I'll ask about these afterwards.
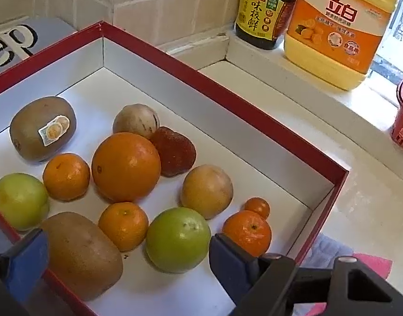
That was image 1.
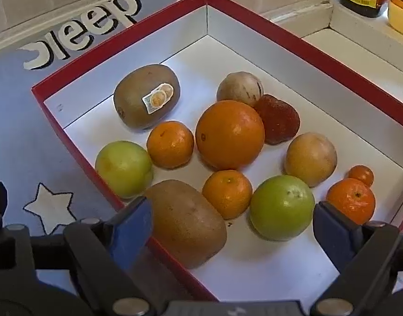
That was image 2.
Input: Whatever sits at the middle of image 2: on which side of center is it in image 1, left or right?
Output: left
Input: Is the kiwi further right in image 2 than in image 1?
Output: yes
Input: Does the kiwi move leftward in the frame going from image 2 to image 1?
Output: yes
